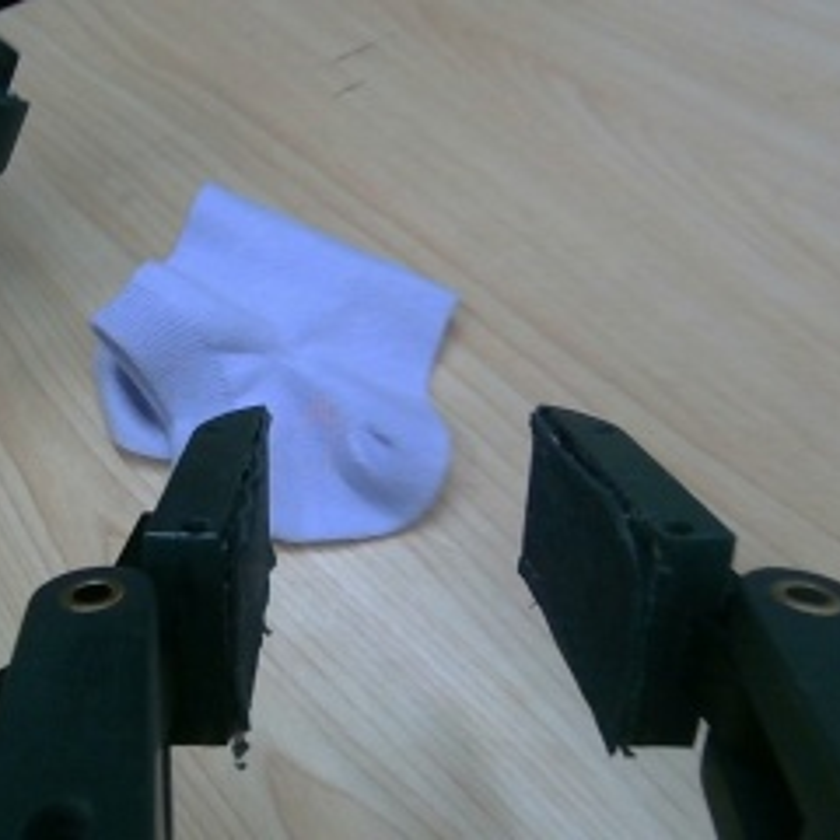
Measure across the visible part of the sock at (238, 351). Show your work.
Physical span ≈ 9.2 cm
Edges: (124, 295), (447, 456)
Span in pixels = √((447 − 124)² + (456 − 295)²) = 361 px
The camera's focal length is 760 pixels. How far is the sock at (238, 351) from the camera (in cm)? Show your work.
Distance from the camera = focal length × physical span / span in pixels = 760 × 9.2 / 361 = 19.4 cm
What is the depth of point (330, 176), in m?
0.270
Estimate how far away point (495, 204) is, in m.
0.255
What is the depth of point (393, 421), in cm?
19.1
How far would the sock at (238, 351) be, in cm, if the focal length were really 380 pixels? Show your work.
Distance from the camera = focal length × physical span / span in pixels = 380 × 9.2 / 361 = 9.7 cm
